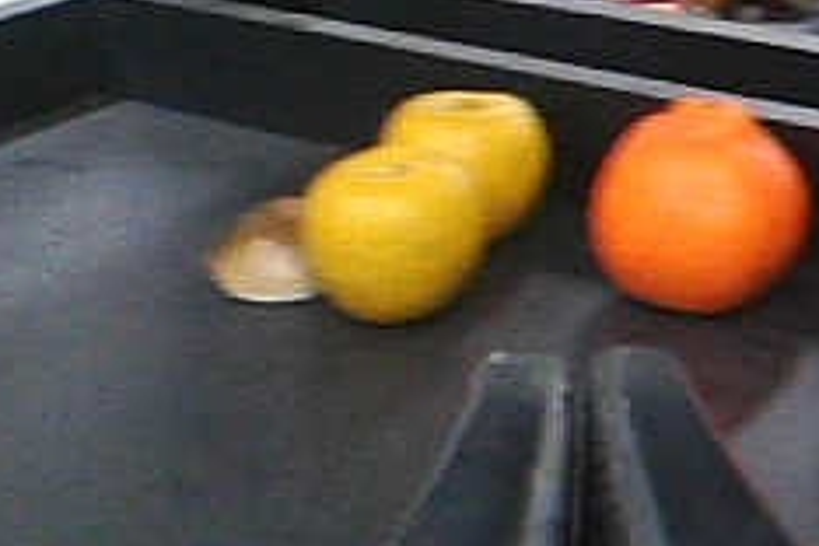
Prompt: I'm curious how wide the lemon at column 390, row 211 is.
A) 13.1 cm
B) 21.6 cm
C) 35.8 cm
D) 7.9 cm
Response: D)

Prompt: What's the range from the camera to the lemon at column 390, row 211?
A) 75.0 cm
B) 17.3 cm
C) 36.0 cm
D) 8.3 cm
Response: A)

